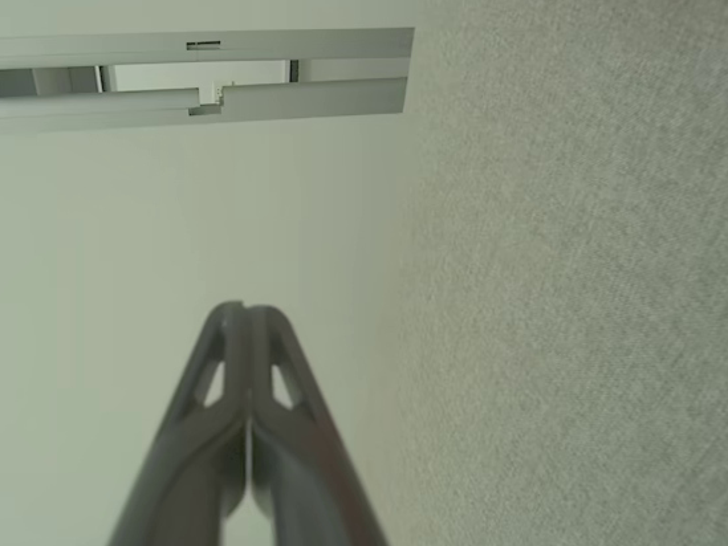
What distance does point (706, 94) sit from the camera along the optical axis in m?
0.178

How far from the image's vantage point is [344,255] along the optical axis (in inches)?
33.69

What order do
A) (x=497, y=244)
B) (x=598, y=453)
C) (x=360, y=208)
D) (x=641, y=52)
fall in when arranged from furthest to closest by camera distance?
(x=360, y=208)
(x=497, y=244)
(x=598, y=453)
(x=641, y=52)

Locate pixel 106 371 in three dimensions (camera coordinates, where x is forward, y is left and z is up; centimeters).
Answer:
(88.3, 36.2, -14.1)

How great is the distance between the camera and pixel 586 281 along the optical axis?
0.751 ft

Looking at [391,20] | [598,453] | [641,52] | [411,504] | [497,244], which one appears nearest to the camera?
[641,52]

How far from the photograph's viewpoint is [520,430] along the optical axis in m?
0.276

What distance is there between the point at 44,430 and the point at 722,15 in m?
0.981

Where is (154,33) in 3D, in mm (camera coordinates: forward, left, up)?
(644, 213, 248)

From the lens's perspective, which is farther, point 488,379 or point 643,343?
point 488,379

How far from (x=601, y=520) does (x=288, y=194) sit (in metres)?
0.608

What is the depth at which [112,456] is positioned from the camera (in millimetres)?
978

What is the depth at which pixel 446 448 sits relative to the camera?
35.2cm

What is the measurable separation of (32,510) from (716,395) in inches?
43.62

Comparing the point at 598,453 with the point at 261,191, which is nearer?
the point at 598,453

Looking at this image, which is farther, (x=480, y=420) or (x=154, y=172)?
(x=154, y=172)

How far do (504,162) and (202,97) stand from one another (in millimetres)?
503

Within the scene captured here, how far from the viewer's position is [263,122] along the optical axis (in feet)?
2.395

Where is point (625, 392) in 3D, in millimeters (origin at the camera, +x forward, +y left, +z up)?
(216, -76, -36)

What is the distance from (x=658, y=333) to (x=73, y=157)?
0.663 meters

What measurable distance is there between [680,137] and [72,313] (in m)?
0.786

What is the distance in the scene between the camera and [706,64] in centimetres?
17.8

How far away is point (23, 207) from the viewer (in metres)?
0.719
